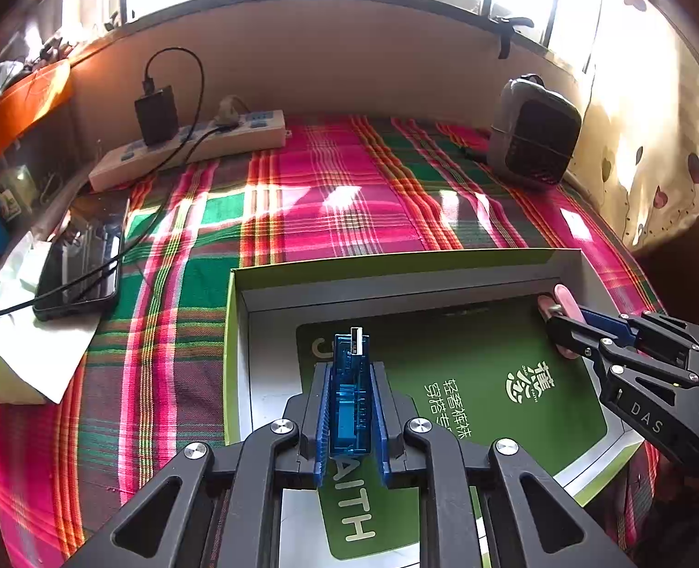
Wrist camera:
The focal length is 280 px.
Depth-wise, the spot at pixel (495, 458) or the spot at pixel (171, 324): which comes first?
the spot at pixel (495, 458)
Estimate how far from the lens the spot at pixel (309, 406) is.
9 cm
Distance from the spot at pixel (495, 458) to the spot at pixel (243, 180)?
26 cm
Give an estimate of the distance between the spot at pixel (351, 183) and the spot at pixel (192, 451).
23 cm
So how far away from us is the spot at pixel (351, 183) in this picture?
24 cm
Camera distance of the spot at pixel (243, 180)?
23 cm
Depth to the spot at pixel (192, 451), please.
6 cm
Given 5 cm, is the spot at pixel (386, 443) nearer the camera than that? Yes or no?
no
